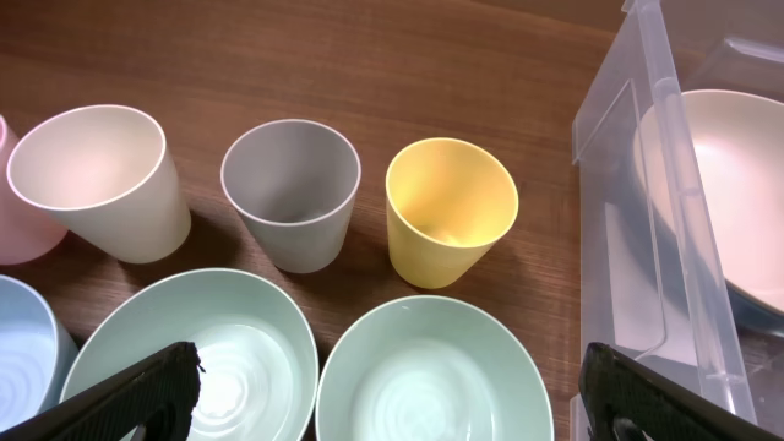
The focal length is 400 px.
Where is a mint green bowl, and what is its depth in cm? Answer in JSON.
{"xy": [431, 379], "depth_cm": 24.9}
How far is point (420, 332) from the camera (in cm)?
25.2
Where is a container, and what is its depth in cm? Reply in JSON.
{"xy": [692, 44], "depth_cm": 32.3}
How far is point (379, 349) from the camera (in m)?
0.245
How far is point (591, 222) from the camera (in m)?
0.305
